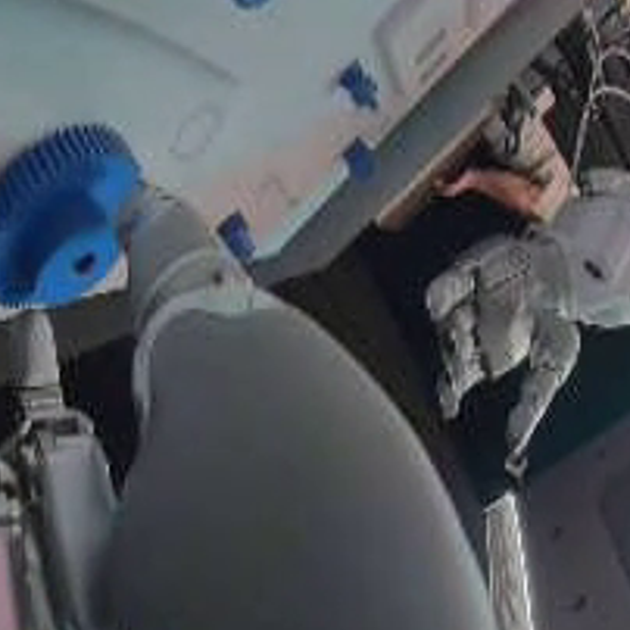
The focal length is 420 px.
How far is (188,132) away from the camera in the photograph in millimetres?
150

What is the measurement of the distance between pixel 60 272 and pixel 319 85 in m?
0.15

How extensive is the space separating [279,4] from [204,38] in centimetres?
3.0

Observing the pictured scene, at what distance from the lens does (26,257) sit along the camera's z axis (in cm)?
9.7

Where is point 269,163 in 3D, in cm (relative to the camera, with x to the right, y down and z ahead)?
(-2.2, -6.7, 23.3)

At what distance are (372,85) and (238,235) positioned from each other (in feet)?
0.33

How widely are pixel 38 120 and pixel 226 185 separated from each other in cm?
12.9

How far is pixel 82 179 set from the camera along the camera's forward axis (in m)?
0.10

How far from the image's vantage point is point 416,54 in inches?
9.54

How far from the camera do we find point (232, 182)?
0.706 ft

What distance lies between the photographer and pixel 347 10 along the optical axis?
0.17m

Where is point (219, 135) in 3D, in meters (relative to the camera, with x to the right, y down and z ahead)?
(-0.036, -0.060, 0.170)

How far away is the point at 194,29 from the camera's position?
4.18 inches

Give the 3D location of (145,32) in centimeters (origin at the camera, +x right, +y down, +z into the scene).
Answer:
(-3.7, -5.9, 9.3)

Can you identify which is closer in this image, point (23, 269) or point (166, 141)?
point (23, 269)

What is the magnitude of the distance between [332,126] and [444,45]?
0.09 m

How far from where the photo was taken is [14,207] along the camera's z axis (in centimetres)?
8.7

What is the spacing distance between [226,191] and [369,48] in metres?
0.10

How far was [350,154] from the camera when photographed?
12.49 inches
